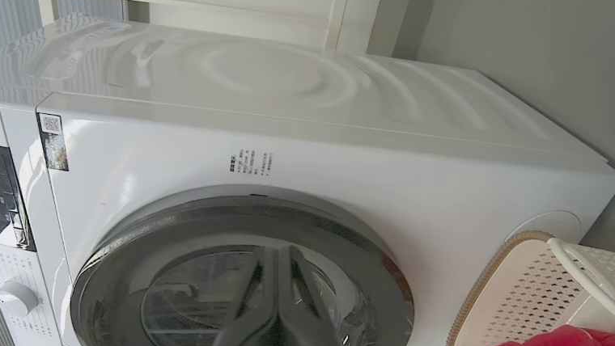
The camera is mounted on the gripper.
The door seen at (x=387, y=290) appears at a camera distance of 48 cm.
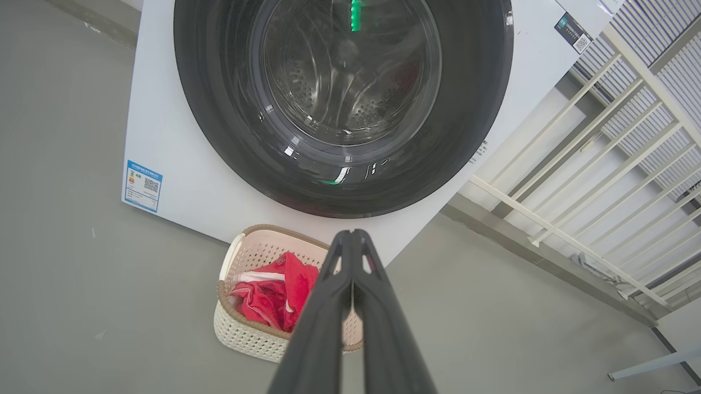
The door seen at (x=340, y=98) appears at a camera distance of 50 cm.
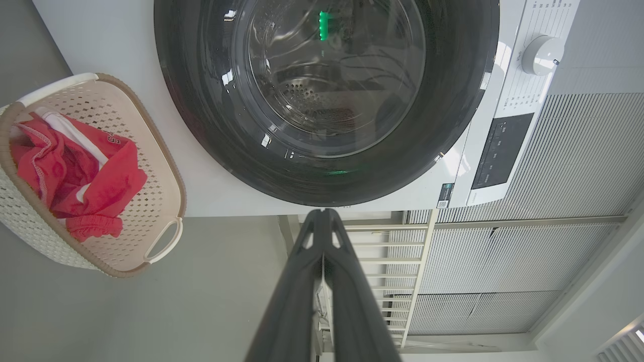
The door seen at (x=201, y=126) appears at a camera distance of 40 cm.
